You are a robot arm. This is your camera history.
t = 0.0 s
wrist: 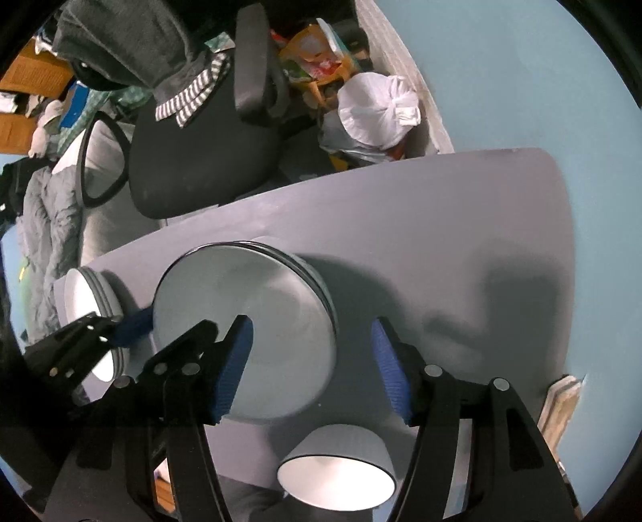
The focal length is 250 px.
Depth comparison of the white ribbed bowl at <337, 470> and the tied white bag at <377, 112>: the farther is the tied white bag.
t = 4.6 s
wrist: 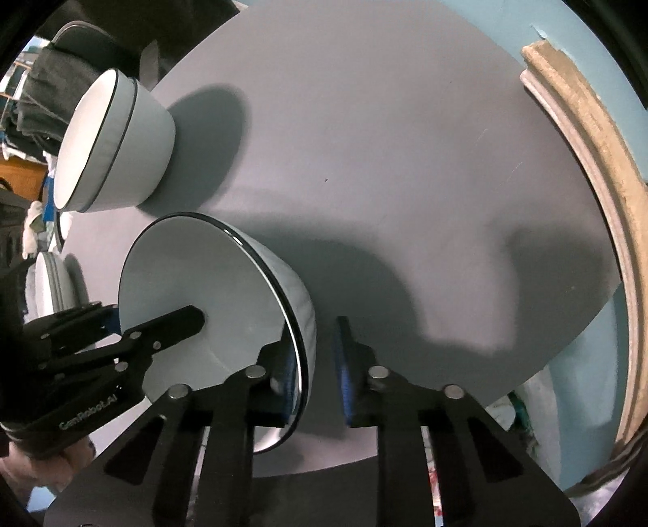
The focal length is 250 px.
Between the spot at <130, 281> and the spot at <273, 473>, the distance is 19.5 cm.
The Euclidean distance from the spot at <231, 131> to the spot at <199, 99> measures 6.4 cm.
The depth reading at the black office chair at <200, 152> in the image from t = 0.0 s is 45.0 cm.
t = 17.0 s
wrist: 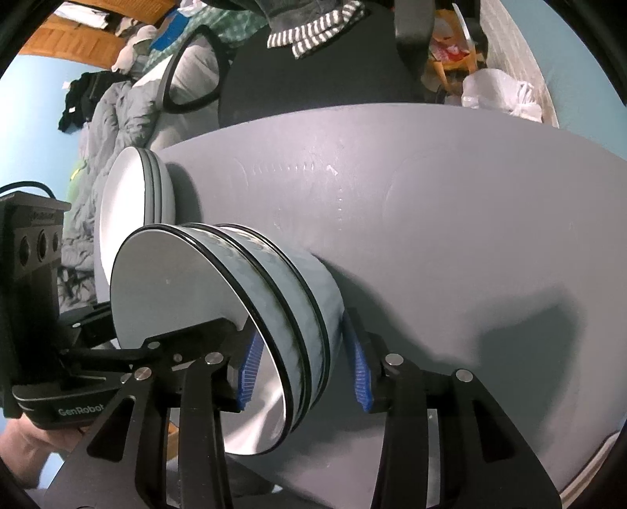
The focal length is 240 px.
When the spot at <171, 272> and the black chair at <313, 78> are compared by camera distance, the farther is the black chair at <313, 78>.
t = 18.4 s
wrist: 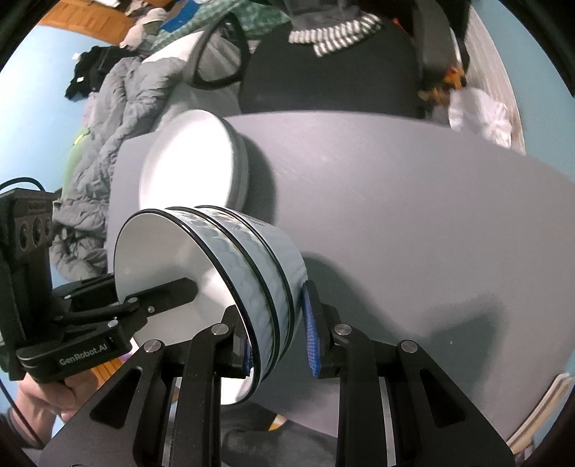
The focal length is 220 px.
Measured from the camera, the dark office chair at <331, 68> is 39.5 cm away.
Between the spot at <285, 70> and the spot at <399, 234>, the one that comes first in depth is the spot at <399, 234>.
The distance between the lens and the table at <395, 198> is 17.1 cm.
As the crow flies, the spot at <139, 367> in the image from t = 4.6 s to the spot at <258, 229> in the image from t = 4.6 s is 10.9 cm.
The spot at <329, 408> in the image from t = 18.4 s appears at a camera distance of 19.6 cm.
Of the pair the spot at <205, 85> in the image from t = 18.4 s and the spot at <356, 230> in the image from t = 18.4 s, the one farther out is the spot at <205, 85> in the image from t = 18.4 s.
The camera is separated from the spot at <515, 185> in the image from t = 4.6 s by 10.8 cm.
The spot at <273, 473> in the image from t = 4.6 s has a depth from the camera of 16.1 cm.
